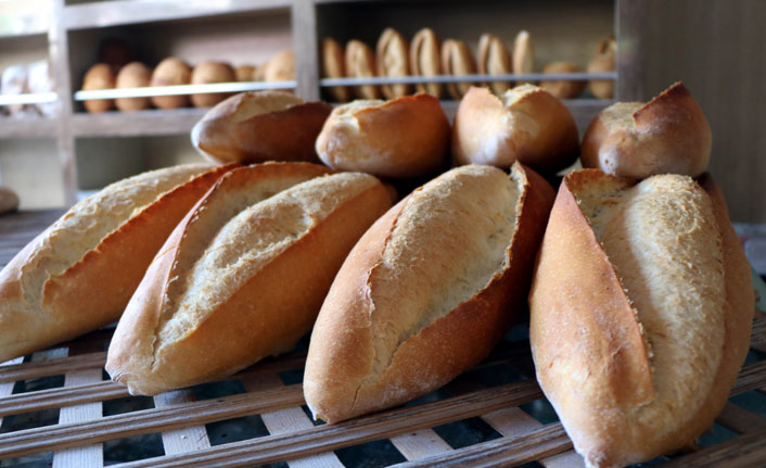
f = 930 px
Input: Tell me if the crusty white bread loaf at (x=241, y=274) would slide into a 20cm opening without touching the sides. True or false?
Output: true
